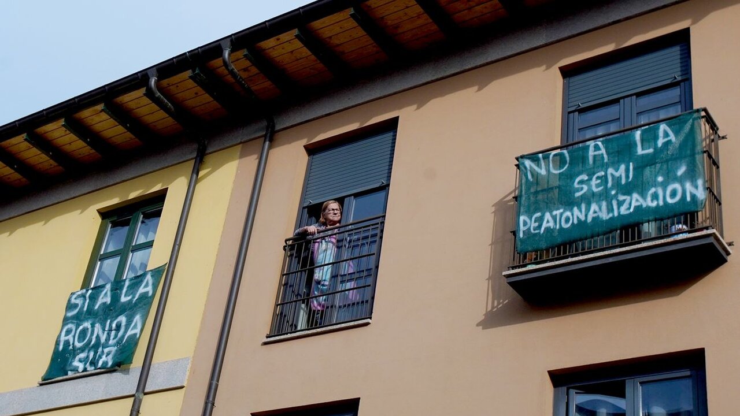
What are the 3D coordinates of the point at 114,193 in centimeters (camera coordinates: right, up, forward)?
(-343, 20, 1466)

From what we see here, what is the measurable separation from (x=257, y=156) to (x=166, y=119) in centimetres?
160

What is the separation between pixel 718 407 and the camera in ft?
26.9

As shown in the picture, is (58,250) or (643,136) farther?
(58,250)

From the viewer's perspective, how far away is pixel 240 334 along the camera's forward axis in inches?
465

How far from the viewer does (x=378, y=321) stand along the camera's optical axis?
10758 mm

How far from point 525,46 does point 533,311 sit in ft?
10.9

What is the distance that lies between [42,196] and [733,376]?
10.5 m

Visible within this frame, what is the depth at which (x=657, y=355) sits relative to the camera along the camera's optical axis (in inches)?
347

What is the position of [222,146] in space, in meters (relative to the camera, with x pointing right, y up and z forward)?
(-1.88, 0.78, 13.92)

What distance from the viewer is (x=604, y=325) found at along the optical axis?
30.3 feet

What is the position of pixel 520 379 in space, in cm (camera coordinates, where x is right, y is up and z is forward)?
(129, -148, 940)

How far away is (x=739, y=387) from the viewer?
8227 mm

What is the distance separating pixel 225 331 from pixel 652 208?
4.90 meters

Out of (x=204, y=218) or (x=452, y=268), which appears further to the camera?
(x=204, y=218)

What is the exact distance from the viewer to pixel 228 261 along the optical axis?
12.6 metres

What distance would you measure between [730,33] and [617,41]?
1166 millimetres

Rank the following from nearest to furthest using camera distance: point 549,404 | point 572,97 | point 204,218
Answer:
point 549,404
point 572,97
point 204,218

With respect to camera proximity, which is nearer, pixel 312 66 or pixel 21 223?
pixel 312 66

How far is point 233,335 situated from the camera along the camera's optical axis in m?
11.8

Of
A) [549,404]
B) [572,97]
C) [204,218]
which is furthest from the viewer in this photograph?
[204,218]

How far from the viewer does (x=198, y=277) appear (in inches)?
503

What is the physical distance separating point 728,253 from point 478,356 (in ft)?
7.65
